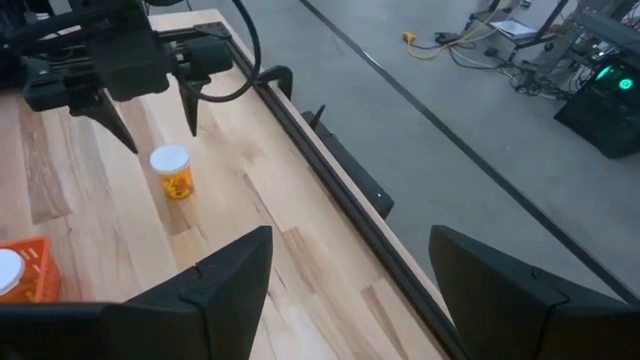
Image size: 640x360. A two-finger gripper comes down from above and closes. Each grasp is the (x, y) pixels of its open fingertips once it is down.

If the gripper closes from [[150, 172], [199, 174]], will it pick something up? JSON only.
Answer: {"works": true}

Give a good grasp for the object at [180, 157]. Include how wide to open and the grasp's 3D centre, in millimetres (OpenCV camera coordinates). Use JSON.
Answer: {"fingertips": [[147, 180], [199, 167]], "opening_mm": 66, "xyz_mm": [-190, -11, 421]}

